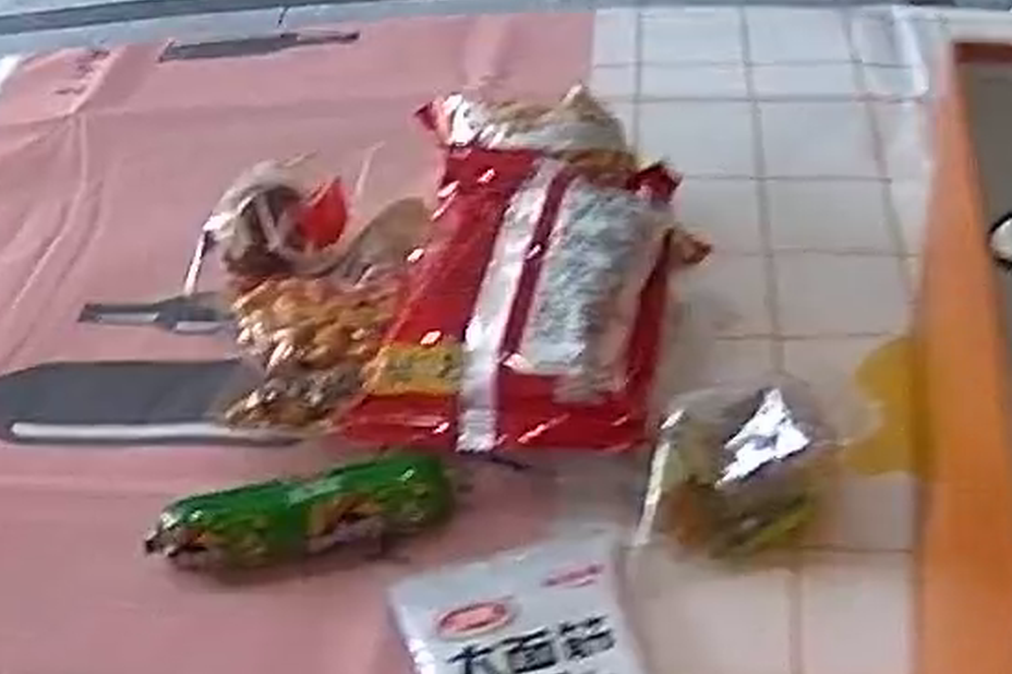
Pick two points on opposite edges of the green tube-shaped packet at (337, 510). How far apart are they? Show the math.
True size ≈ 9.4 cm
Endpoints: (148, 552), (457, 484)
Size in the image = √((457 − 148)² + (552 − 484)²) = 316 px
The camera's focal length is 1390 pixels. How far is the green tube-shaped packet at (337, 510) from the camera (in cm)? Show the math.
Distance from the camera = focal length × true size ÷ size in the image = 1390 × 9.4 ÷ 316 = 41.3 cm
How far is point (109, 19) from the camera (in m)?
1.67
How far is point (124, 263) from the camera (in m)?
0.53
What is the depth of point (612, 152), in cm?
47.6
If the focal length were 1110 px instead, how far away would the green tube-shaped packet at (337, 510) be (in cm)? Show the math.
Distance from the camera = focal length × true size ÷ size in the image = 1110 × 9.4 ÷ 316 = 33.0 cm
